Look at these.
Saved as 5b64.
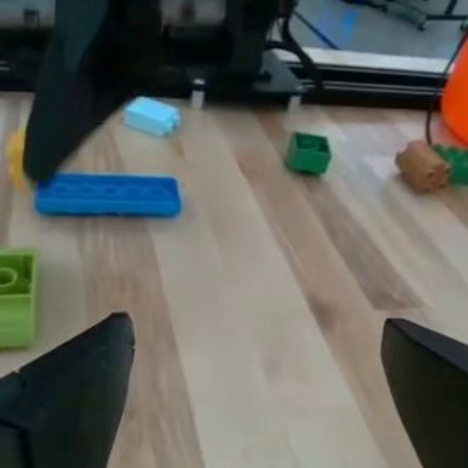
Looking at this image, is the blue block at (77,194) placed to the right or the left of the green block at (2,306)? Right.
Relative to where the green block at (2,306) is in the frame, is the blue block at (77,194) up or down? Up.
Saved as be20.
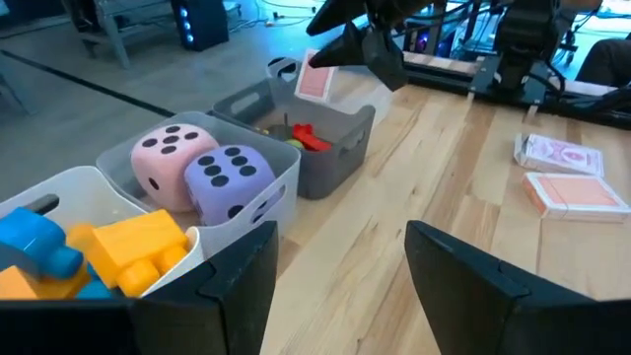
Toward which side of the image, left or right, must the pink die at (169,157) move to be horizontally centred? Right.
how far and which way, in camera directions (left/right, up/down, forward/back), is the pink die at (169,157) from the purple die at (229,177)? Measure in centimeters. Left: 7.2 centimeters / up: 2.2 centimeters / forward: 3.2 centimeters.
